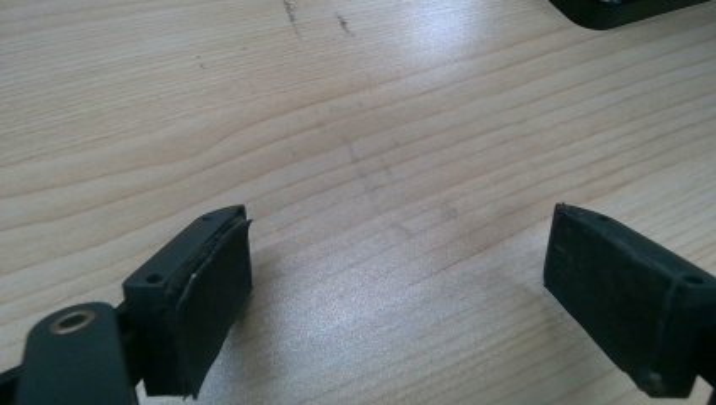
What is the Euclidean distance between the spot at pixel <574, 19> and the spot at pixel <639, 125>? Give it in centimetres. No need to be exact. Tell me briefly.

6 cm or so.

Could you check which is nearer to the camera, the spot at pixel <267, 198> or the spot at pixel <397, 44>? Tell me briefly.

It's the spot at pixel <267, 198>.

Tell me how far it is between the spot at pixel <627, 166> and the spot at pixel <267, 198>. Give it in centimetres. No need to be exact. Tell me briefly.

Approximately 13 cm.

Give the depth of the spot at pixel <639, 125> relative to the camera. Give it in centimetres. No need to be exact. Tell me briefly.

That's 14 cm.

What's the spatial distance between the spot at pixel <328, 319> and the spot at pixel <397, 44>? Give it in centimetres. No need to be exact. Tell me briefly.

I'd say 12 cm.

